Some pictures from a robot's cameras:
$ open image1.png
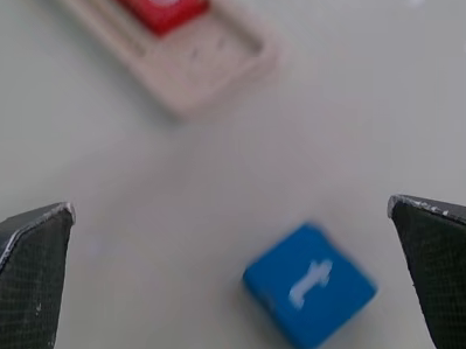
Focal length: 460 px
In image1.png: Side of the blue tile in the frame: right.
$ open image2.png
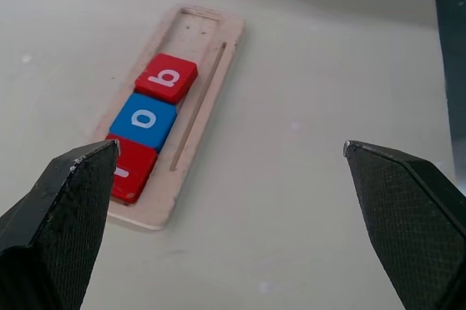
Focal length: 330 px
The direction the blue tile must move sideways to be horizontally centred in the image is right.
